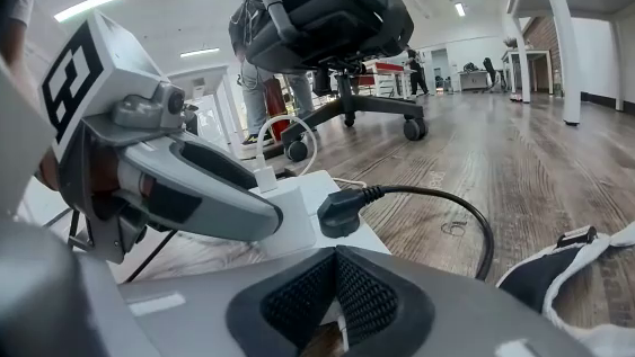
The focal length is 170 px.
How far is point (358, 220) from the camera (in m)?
0.14
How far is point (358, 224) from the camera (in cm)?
13.8
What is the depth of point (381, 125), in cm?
80.5
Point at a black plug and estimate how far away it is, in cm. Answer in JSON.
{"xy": [337, 214], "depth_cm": 13.2}
